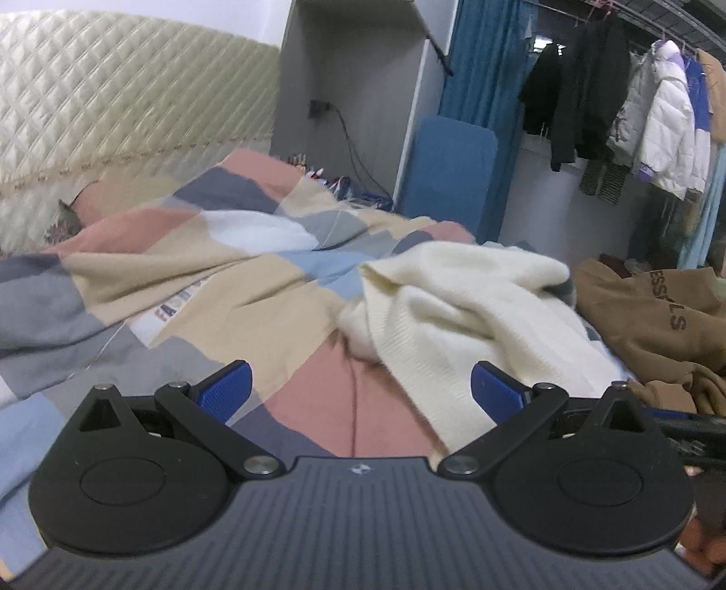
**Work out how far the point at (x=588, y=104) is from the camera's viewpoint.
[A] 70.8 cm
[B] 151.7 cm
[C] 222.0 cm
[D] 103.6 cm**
[D]

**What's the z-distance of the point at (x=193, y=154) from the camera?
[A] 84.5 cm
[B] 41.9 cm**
[A]

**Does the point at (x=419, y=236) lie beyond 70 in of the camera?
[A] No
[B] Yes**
[A]

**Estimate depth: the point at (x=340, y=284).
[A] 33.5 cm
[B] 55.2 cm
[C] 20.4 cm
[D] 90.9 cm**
[B]

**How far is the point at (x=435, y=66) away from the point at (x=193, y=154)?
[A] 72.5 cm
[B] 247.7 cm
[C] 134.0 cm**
[C]

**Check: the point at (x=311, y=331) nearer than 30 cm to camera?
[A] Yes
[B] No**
[B]

